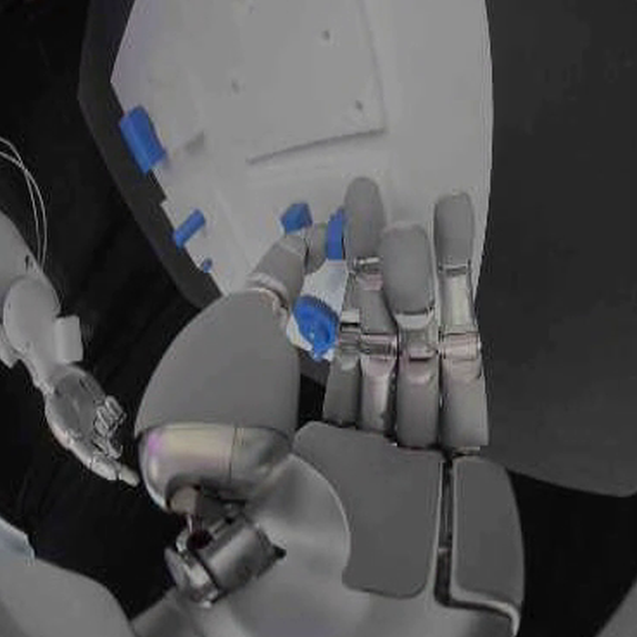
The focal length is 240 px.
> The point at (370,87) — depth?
0.084 m
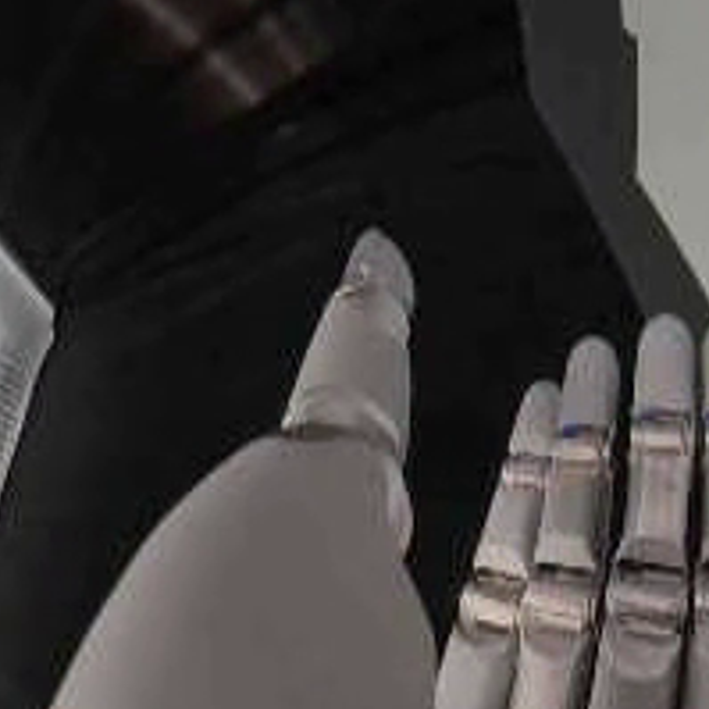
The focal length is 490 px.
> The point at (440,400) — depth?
0.855 m
